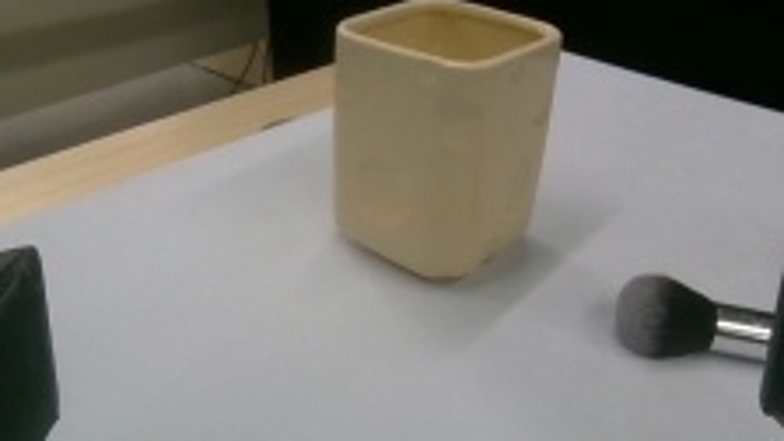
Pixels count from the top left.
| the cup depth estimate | 32.8 cm. |
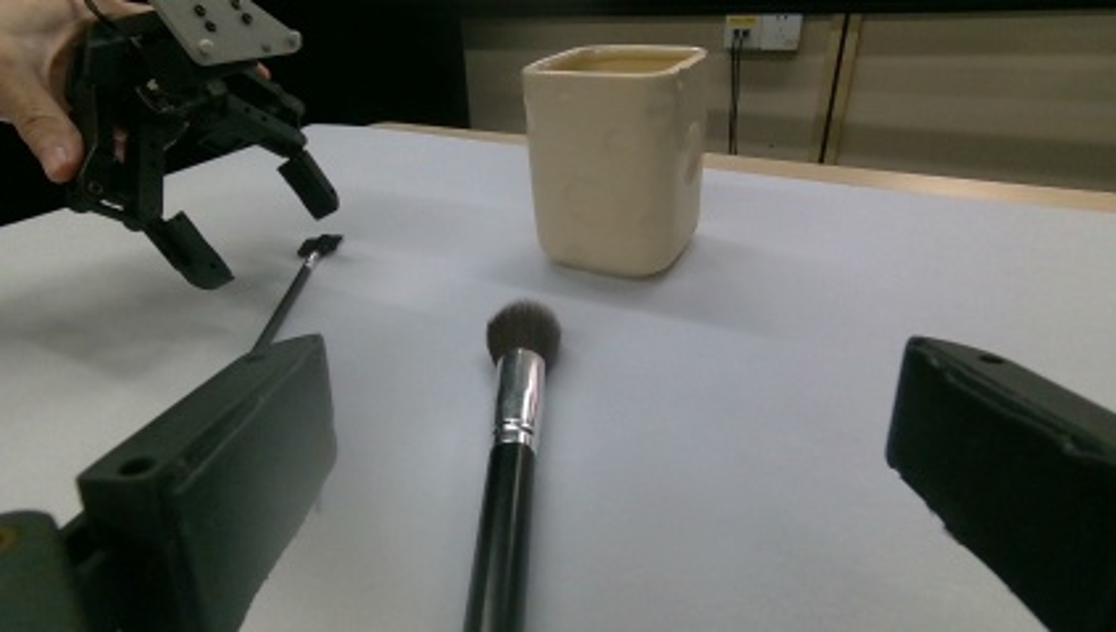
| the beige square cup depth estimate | 26.4 cm. |
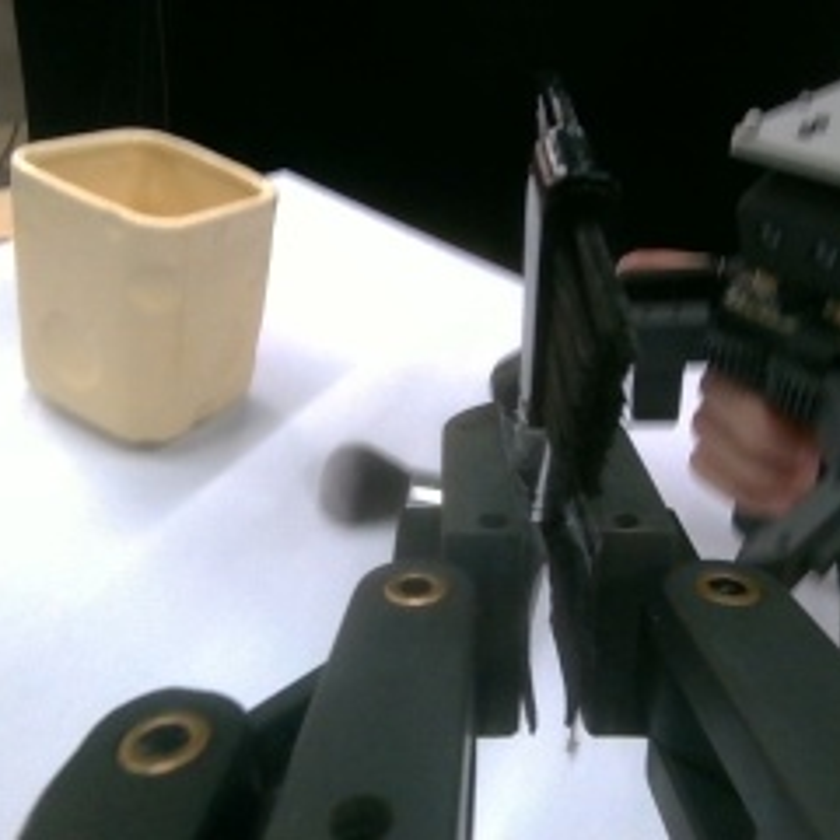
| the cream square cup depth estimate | 29.0 cm. |
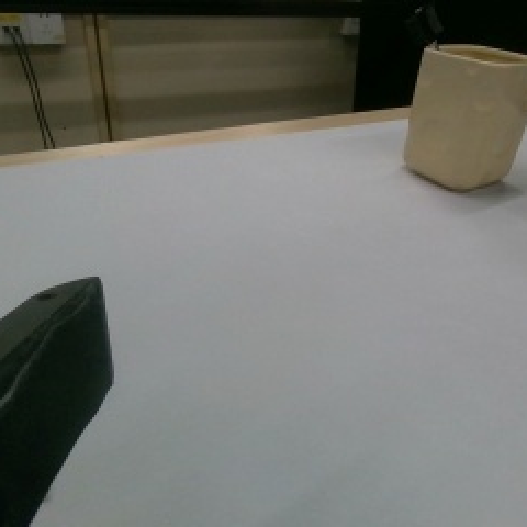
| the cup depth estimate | 36.9 cm. |
